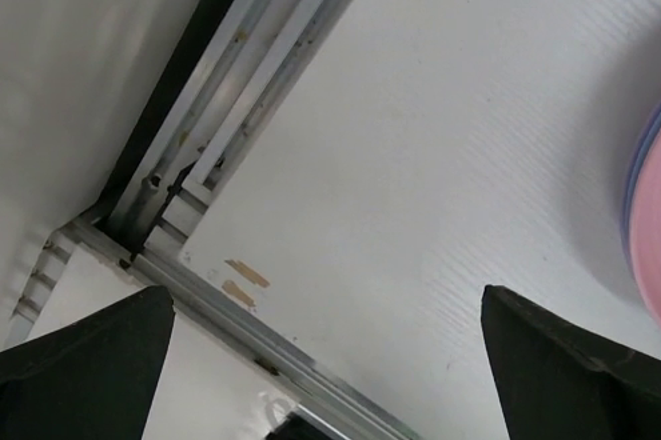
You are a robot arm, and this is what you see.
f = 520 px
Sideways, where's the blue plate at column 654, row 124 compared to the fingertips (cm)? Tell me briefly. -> Around 15.7 cm to the right.
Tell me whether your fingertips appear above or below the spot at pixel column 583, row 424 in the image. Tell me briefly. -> The fingertips appear above the spot at pixel column 583, row 424 in the image.
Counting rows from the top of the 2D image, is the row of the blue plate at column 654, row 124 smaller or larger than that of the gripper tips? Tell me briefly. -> The row number is smaller for the blue plate at column 654, row 124.
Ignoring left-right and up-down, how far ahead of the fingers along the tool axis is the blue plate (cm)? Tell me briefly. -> 11.9 cm from the fingertips.
